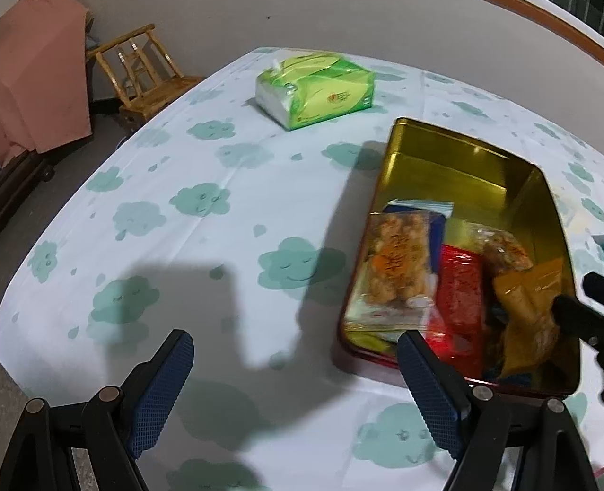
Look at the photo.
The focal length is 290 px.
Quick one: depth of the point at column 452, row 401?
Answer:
About 2.5 inches
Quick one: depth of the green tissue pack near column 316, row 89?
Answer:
About 12.3 inches
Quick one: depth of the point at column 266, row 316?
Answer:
About 7.8 inches
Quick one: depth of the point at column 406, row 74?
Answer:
About 18.3 inches
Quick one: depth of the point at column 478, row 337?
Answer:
About 6.6 inches
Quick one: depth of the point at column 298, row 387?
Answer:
About 6.7 inches
